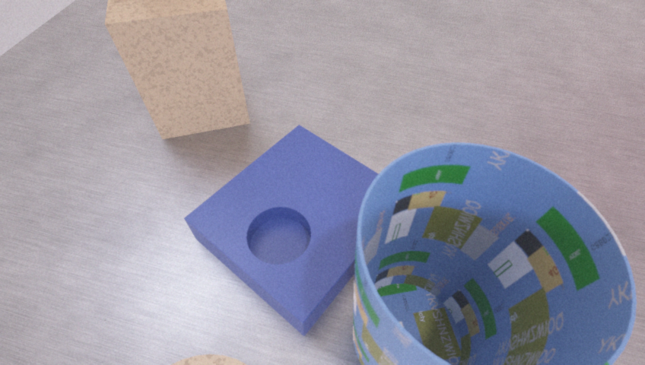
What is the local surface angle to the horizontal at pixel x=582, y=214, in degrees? 87°
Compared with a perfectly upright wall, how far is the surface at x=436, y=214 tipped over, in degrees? 4°
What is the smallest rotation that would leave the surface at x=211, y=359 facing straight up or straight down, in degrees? 0°
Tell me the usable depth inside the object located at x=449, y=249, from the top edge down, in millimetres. 137 mm
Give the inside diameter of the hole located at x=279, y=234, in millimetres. 45 mm
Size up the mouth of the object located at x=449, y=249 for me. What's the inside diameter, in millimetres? 92 mm
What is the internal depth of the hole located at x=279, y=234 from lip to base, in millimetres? 16 mm
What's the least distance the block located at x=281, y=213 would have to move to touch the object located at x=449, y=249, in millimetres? 14 mm
